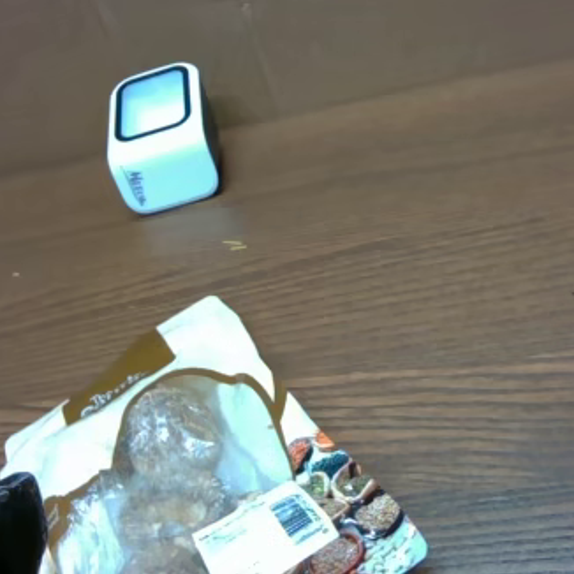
<question>Putting the printed barcode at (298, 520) into the spot the packet at (169, 456) currently occupies means moving it which way in the image, right or left?</question>
<answer>Left</answer>
<question>Suppose this photo were printed on window glass so it reads correctly from indoors. Seen from indoors, is the printed barcode to the left or right of the packet at (169, 456)?</question>
<answer>Right</answer>
